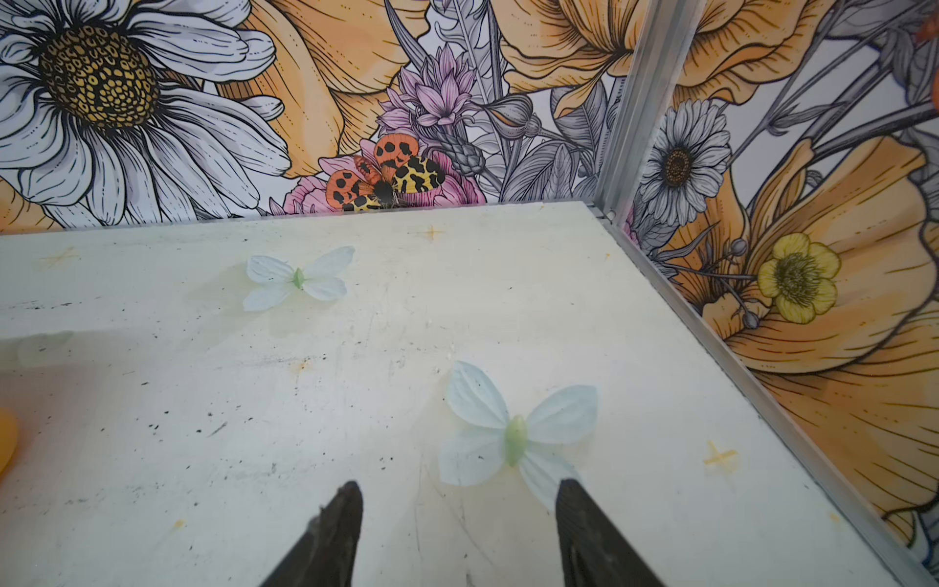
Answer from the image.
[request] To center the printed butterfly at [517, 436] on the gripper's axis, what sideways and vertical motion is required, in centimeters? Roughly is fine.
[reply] right: 4 cm / down: 7 cm
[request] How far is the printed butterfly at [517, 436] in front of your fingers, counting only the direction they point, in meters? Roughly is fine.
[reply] 0.08 m
